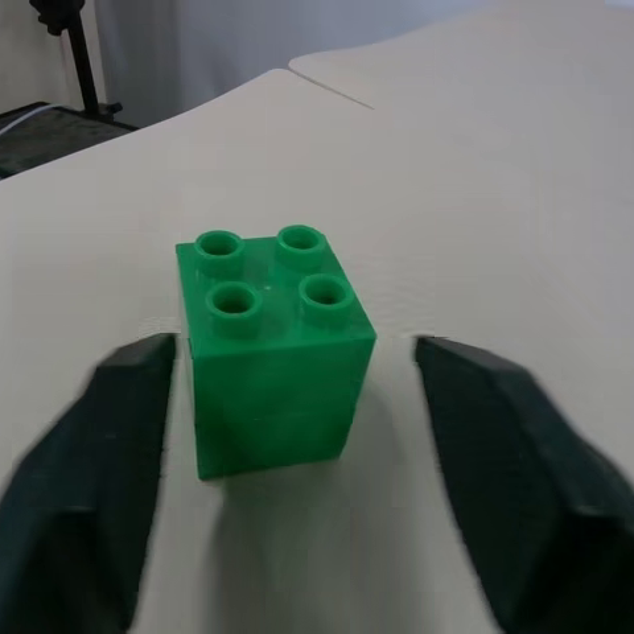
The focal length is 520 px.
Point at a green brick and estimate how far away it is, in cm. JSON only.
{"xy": [281, 333], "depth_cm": 9.6}
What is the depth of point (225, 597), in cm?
10.0
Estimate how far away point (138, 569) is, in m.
0.076
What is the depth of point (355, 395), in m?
0.107
